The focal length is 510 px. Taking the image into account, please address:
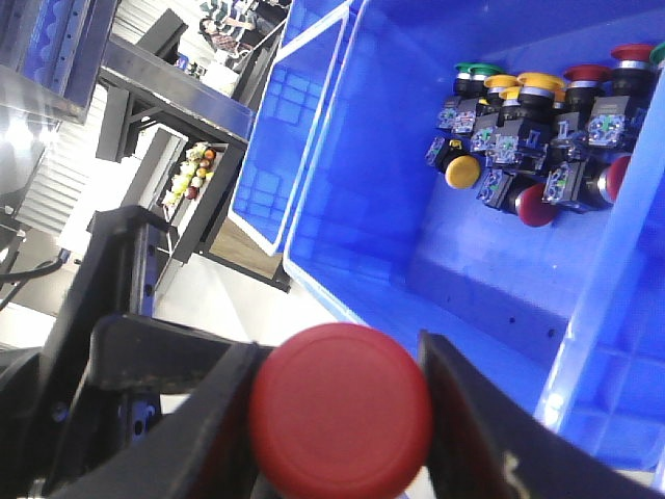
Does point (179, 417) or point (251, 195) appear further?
point (251, 195)

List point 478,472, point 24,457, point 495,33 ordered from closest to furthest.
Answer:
point 478,472, point 24,457, point 495,33

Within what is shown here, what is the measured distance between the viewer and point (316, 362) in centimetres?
9.0

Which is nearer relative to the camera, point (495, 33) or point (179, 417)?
point (179, 417)

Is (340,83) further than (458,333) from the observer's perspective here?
Yes

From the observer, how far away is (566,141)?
0.401 meters

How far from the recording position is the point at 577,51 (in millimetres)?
450

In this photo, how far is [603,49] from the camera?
16.76 inches

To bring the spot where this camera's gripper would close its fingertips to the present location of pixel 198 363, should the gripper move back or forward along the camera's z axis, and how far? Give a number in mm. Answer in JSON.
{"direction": "forward", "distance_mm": 30}

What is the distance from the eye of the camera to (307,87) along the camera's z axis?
928 mm

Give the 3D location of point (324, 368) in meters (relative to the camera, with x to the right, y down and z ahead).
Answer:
(-0.002, 0.023, 0.090)

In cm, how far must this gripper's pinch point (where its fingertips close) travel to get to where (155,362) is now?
6.1

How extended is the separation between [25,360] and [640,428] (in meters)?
0.237

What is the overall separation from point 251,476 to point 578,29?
0.480 m

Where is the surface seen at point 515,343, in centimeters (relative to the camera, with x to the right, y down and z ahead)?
(15.1, 8.8, 43.1)

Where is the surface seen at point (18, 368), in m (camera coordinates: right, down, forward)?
(-0.091, 0.037, 0.148)

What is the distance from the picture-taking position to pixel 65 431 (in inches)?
5.97

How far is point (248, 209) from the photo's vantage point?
3.095 feet

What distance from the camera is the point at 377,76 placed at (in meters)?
0.570

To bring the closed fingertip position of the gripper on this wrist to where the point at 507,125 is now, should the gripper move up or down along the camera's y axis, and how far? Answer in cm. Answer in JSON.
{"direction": "up", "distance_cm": 12.7}

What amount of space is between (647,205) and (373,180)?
403 millimetres

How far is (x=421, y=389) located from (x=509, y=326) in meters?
0.380

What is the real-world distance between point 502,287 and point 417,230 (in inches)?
6.53

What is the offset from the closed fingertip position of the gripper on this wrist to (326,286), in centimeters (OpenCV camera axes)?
(-1.0, 1.2, 35.1)

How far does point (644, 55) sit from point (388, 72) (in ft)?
0.891

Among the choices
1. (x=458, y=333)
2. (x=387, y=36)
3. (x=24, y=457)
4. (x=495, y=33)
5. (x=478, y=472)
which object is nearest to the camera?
(x=478, y=472)

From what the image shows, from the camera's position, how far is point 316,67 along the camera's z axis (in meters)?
0.839
